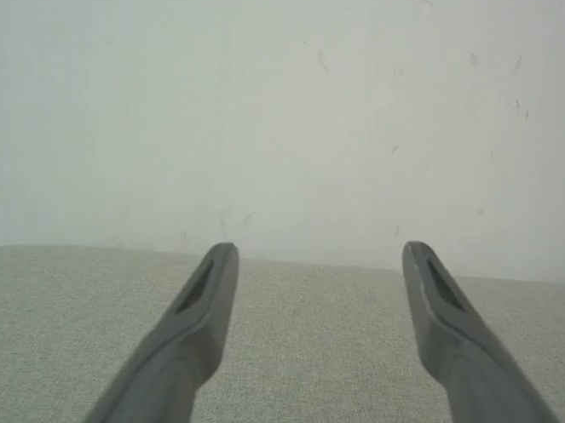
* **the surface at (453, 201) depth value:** 24 in
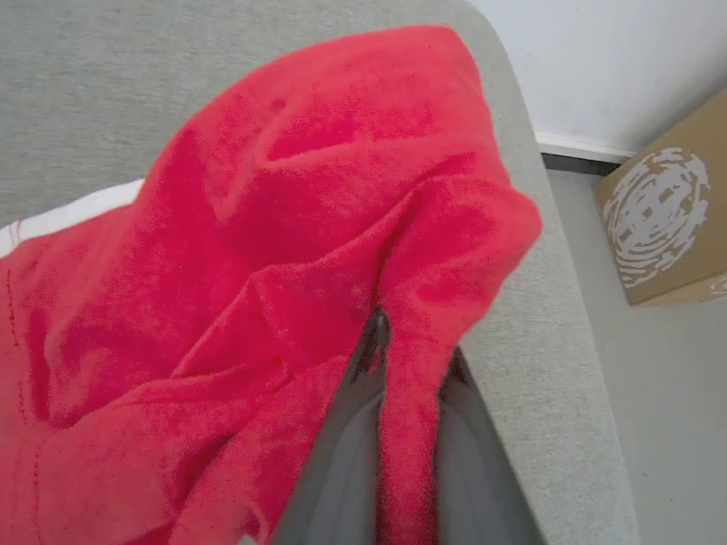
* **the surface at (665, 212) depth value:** 26 in
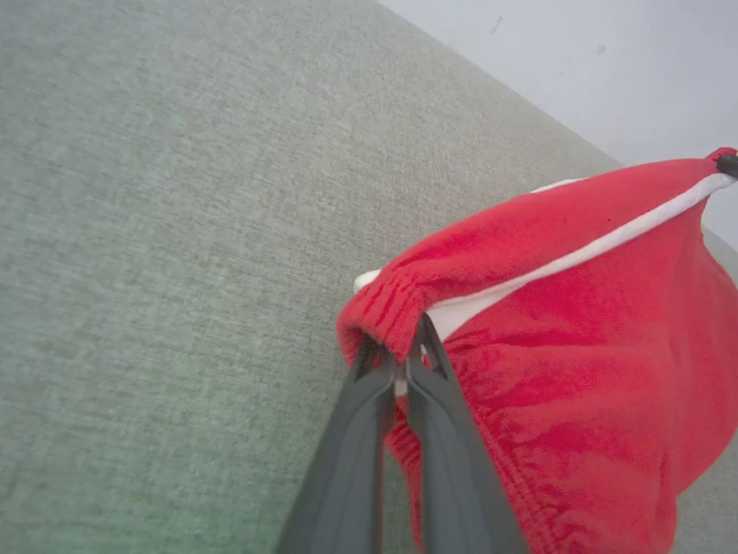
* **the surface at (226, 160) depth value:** 6 in
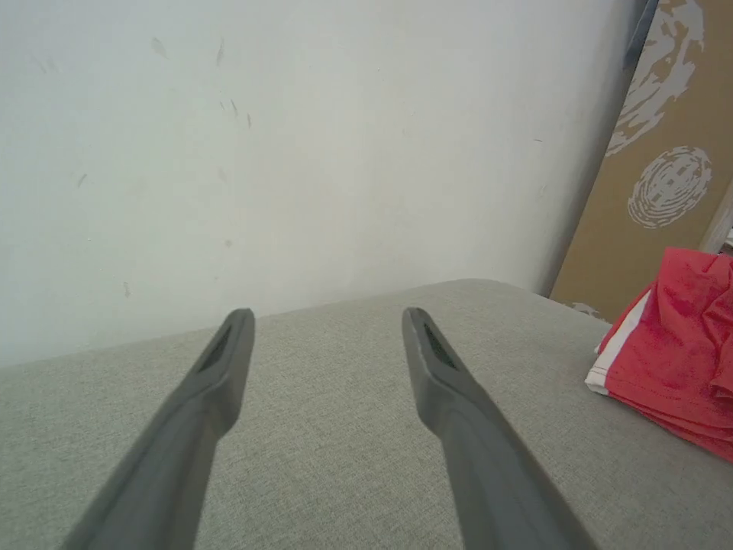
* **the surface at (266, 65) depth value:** 17 in
